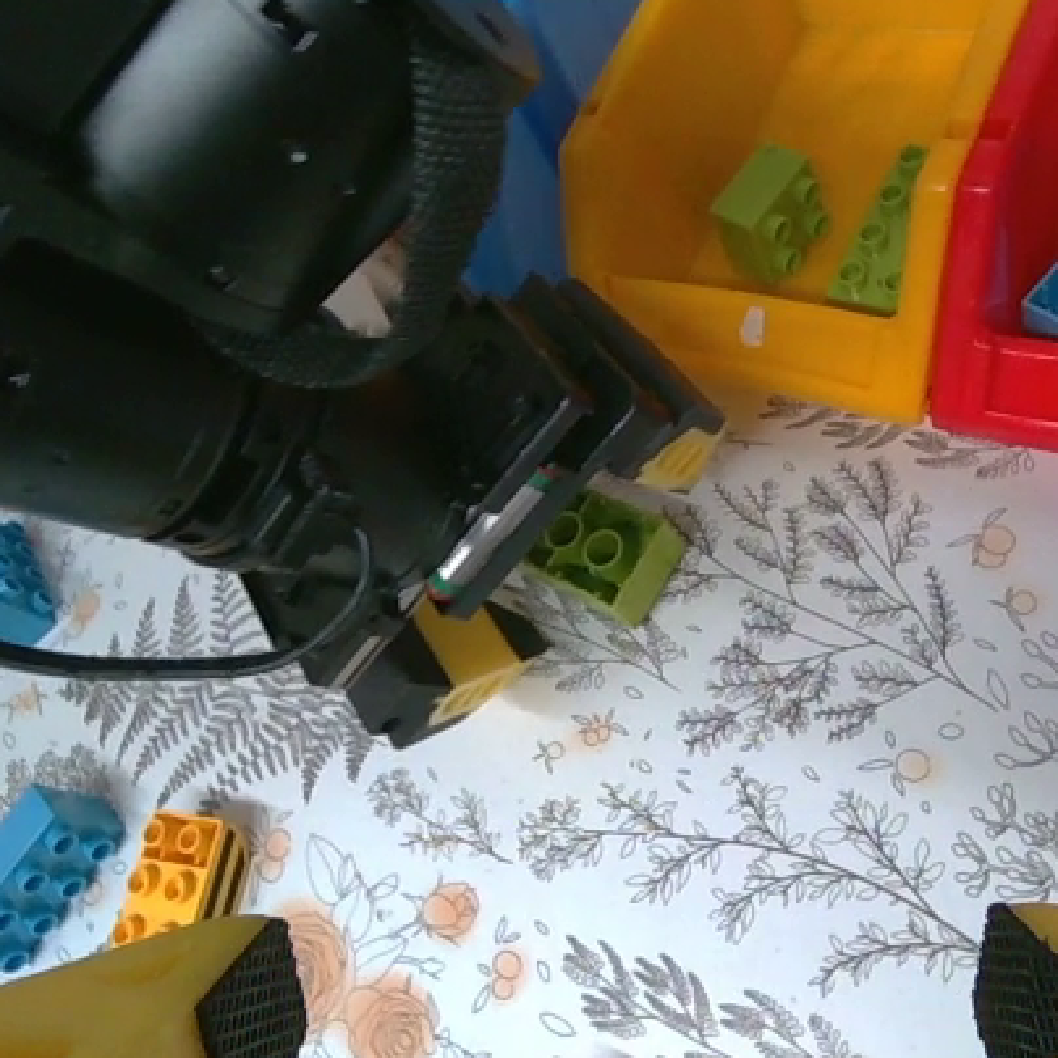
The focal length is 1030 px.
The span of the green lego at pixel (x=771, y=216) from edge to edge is 35 millimetres.
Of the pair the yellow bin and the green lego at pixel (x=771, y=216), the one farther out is the yellow bin.
